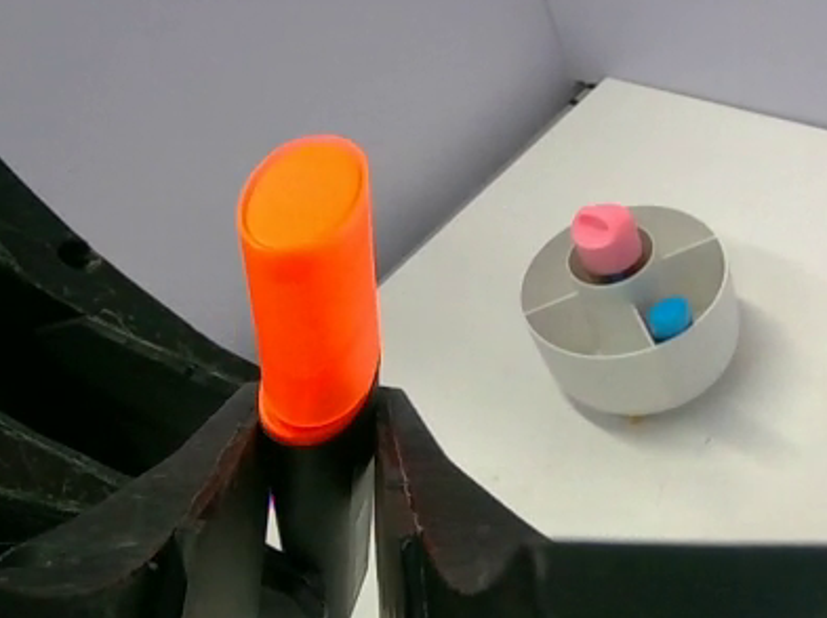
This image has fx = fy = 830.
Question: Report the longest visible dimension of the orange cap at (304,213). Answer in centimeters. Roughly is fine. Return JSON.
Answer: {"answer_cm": 5}

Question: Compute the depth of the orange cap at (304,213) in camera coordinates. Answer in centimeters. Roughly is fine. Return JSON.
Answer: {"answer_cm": 11}

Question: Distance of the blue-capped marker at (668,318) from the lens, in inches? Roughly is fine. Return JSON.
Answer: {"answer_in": 22}

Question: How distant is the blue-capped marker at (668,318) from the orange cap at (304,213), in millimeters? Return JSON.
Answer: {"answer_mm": 498}

